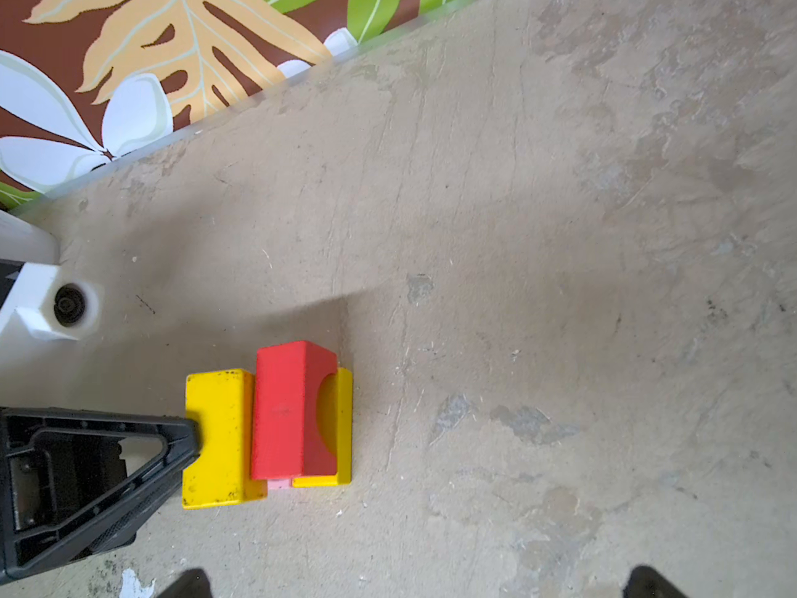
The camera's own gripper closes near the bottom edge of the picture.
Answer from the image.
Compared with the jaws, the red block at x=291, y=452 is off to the left.
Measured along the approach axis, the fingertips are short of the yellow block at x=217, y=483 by 8.6 cm.
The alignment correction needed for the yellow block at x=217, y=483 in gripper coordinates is 8.9 cm left and 4.7 cm down.
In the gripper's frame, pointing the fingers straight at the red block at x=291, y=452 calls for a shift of 5.4 cm left and 3.4 cm down.
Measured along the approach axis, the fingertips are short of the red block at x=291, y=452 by 9.0 cm.
